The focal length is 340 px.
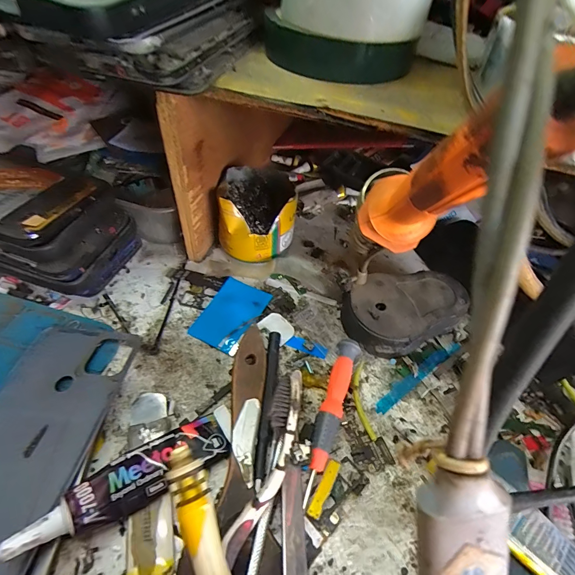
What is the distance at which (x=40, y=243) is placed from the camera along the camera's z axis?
21.3 cm

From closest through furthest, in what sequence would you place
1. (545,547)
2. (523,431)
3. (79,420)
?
1. (545,547)
2. (79,420)
3. (523,431)

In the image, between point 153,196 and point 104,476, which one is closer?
point 104,476

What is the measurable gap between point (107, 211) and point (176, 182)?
2.36 inches

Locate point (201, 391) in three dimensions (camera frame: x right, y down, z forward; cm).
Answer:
(-5.5, 6.6, 21.5)

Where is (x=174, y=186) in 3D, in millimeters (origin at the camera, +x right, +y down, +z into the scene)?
(-81, -72, 240)

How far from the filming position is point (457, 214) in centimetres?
35.0

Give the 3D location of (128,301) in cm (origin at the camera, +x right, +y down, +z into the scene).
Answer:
(-12.2, 1.1, 25.9)

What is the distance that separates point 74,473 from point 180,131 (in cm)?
20.0

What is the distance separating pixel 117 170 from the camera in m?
0.29

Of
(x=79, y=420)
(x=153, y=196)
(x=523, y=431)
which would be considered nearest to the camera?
(x=79, y=420)

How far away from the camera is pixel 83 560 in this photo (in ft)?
0.51

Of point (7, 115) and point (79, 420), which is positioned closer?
point (79, 420)

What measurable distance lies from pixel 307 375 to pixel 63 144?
0.913 feet

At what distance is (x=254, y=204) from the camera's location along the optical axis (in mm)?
277

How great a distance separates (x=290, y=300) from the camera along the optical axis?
0.873 feet

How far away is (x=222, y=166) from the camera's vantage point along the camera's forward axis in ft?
0.92

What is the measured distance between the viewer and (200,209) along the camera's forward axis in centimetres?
26.6

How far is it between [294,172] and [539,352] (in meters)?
0.35

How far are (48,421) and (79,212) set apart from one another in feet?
0.45

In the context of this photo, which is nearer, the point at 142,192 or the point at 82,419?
the point at 82,419

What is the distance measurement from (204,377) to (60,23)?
0.19 m

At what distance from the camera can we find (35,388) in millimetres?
205
